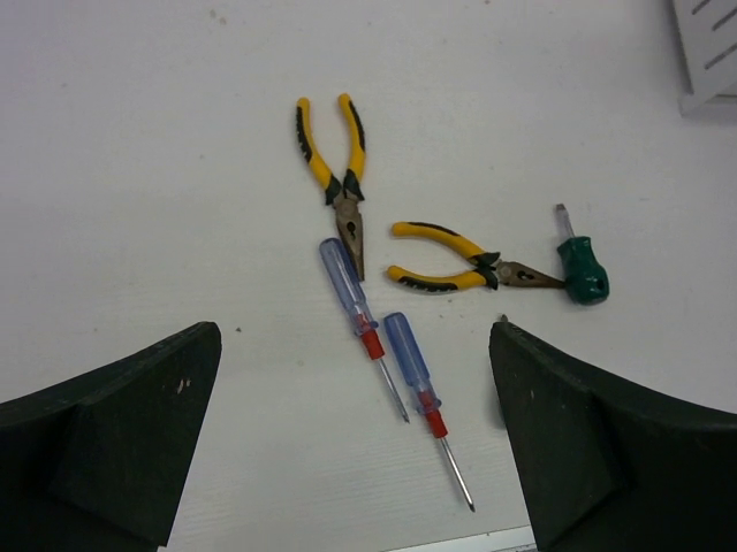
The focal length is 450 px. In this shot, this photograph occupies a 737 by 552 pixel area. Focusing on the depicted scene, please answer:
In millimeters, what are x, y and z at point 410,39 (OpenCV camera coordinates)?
(37, -231, 424)

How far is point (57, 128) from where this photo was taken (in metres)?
0.350

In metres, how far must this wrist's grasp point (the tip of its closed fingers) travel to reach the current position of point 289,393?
0.211

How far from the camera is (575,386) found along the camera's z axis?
89 mm

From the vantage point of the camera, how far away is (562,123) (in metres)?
0.435

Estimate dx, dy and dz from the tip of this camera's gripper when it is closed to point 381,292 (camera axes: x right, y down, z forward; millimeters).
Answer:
(14, -8, 220)

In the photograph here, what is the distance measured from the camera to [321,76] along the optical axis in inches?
15.73

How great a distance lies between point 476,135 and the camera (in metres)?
0.416

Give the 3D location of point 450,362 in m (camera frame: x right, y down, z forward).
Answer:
(0.065, 0.066, 0.368)

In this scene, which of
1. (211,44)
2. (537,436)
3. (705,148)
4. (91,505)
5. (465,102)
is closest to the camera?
(91,505)

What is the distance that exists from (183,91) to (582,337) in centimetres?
40.2

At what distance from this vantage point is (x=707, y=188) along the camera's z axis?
1.481ft

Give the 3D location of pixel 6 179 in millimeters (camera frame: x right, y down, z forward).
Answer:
(-276, -77, 336)

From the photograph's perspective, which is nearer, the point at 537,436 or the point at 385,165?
the point at 537,436

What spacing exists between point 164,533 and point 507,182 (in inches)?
14.98

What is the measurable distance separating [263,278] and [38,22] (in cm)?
28.1

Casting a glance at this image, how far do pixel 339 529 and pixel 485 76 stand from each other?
0.416 meters

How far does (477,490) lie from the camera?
0.352 metres

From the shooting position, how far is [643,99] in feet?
1.508

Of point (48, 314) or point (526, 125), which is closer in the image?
point (48, 314)

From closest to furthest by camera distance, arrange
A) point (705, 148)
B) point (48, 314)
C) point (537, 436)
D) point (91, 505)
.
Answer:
point (91, 505), point (537, 436), point (48, 314), point (705, 148)

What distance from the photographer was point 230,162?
1.210 ft

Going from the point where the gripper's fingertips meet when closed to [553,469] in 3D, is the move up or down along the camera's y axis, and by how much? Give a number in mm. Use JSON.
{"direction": "down", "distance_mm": 26}

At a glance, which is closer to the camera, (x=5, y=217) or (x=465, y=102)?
(x=5, y=217)

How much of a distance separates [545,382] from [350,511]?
27.8cm

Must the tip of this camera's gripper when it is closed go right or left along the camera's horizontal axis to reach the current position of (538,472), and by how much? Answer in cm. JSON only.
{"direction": "right", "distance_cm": 4.6}

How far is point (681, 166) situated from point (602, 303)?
17.9cm
